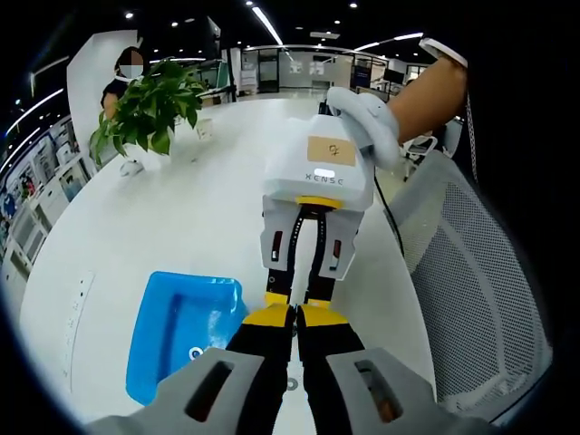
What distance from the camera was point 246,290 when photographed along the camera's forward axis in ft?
0.761

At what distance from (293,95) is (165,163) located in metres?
5.278

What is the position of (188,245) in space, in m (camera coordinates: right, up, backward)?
(-0.177, -0.046, -0.282)

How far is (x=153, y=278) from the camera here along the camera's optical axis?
0.580 feet

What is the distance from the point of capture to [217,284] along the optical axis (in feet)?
0.609

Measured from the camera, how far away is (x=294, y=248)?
168 mm

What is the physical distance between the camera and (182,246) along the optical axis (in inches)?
11.05

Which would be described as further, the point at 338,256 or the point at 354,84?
the point at 354,84

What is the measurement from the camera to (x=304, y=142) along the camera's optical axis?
97mm

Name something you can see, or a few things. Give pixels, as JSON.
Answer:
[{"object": "mesh chair", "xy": [470, 299]}]

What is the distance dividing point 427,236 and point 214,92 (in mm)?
1713

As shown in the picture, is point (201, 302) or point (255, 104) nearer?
point (201, 302)

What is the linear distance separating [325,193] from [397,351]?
0.702 ft

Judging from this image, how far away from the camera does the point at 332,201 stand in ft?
0.341

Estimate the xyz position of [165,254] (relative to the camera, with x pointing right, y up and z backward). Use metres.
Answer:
(-0.217, -0.061, -0.265)

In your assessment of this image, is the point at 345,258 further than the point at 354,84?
No

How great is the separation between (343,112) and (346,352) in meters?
0.125

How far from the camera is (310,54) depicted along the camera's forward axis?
418.7cm
